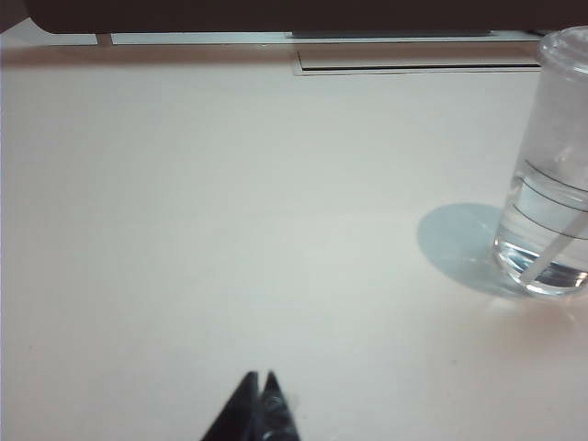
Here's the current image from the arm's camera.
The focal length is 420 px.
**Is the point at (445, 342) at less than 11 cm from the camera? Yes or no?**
no

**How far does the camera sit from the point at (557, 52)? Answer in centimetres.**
~21 cm

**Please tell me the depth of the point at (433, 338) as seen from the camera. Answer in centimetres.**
~25 cm

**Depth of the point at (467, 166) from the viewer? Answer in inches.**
~16 in

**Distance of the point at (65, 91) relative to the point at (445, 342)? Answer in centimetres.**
~54 cm

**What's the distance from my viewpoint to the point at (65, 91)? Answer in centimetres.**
~54 cm

